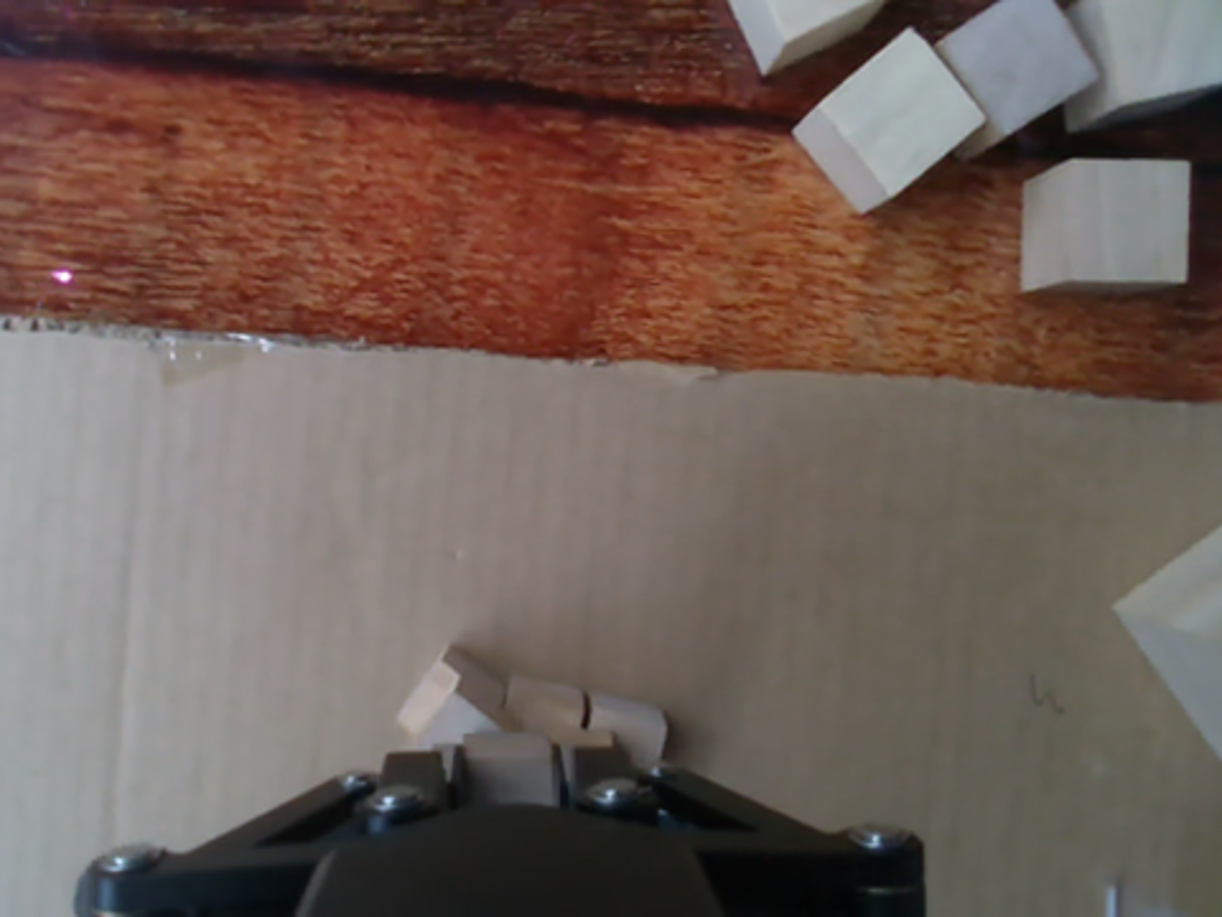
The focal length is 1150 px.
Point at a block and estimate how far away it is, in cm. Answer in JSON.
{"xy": [902, 113], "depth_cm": 28.7}
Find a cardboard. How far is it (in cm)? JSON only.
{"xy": [98, 576], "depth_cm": 31.5}
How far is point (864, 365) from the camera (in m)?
0.32
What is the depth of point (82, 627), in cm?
31.5
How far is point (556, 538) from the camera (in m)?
0.31
